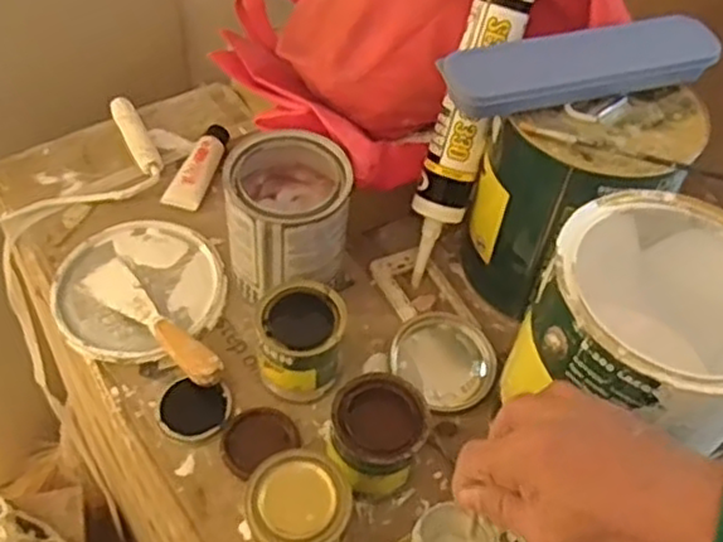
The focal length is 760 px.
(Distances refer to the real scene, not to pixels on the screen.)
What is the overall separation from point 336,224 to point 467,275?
0.523 ft

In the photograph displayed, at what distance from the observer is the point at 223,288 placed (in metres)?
0.712

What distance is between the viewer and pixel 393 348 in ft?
2.188

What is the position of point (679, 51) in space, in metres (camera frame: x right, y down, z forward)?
(0.255, -0.176, 0.614)

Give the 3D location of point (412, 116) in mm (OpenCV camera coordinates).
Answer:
(47, -143, 709)

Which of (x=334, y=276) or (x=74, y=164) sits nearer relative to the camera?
(x=334, y=276)

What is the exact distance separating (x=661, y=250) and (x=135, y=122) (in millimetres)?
543

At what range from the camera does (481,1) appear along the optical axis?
624 millimetres

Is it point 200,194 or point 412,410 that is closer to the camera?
point 412,410

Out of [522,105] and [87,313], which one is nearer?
[522,105]

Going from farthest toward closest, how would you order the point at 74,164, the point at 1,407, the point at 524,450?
the point at 1,407 > the point at 74,164 > the point at 524,450

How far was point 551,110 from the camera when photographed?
60.1 cm

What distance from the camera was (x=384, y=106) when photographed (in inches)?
27.61

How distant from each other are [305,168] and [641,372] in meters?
0.355

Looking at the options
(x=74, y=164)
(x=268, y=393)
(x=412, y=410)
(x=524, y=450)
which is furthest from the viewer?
(x=74, y=164)

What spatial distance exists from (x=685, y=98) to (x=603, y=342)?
0.882 feet

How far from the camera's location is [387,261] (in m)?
0.738

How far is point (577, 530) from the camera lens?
0.368m

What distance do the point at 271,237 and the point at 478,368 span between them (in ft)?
0.718

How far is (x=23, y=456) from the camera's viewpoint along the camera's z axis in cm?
136.2

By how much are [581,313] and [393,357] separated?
0.221 m

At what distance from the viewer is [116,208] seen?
0.751 metres

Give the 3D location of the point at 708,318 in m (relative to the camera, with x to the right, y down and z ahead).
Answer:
(0.265, 0.036, 0.583)
